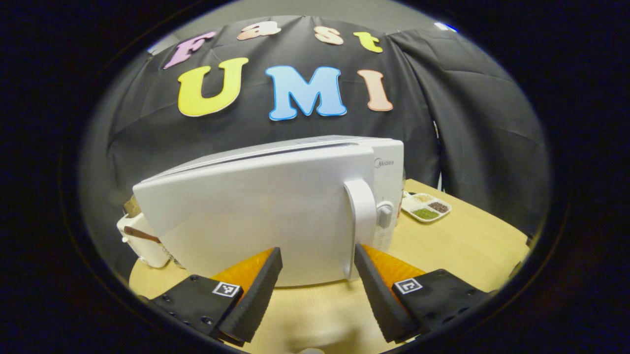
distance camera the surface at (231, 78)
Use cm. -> 46.4cm
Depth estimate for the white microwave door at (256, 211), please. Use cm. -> 15.2cm
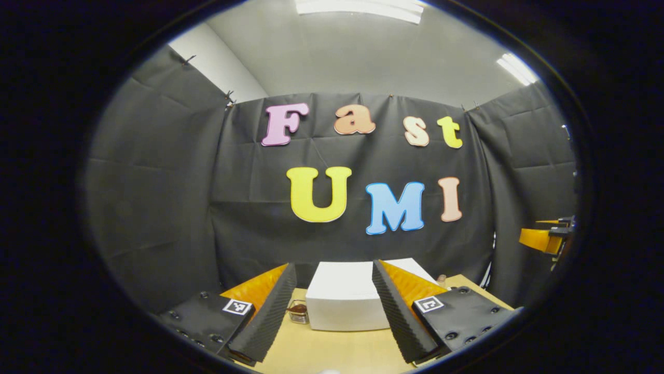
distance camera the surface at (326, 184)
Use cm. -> 87.7cm
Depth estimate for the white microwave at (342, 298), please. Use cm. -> 39.0cm
